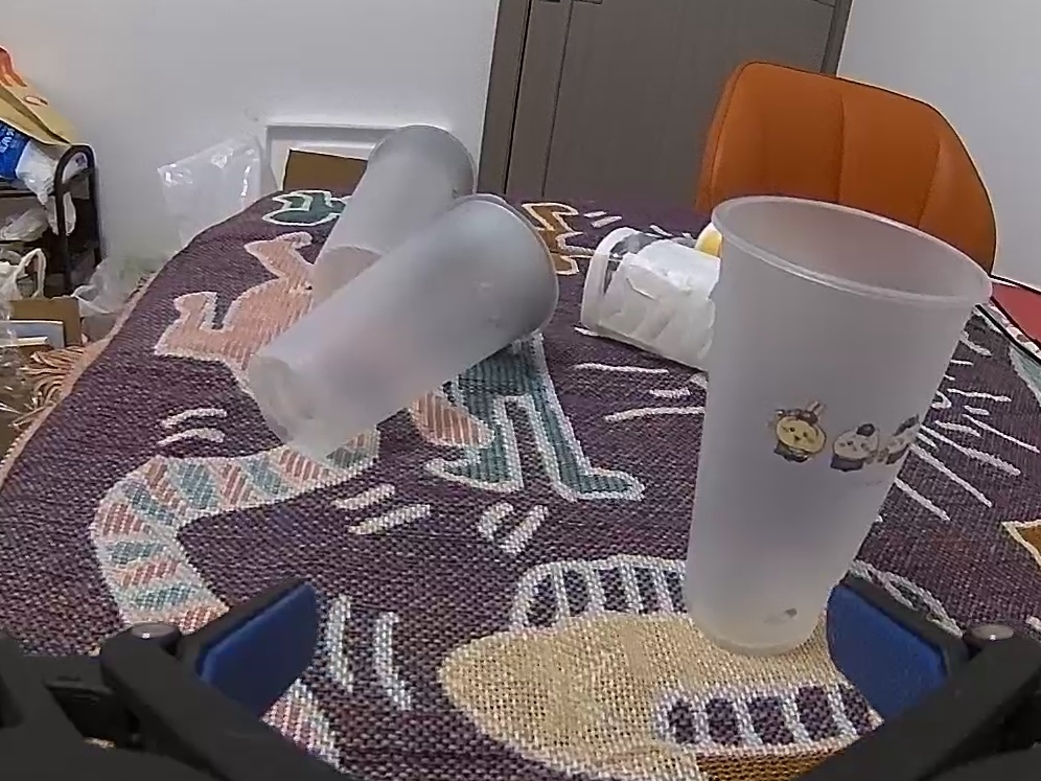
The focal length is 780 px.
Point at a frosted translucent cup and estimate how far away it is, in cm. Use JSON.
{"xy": [470, 283], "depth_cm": 36.4}
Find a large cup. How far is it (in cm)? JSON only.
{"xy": [418, 170], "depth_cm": 50.0}
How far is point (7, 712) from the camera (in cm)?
7.0
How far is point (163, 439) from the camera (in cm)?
31.7
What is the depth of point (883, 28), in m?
1.589
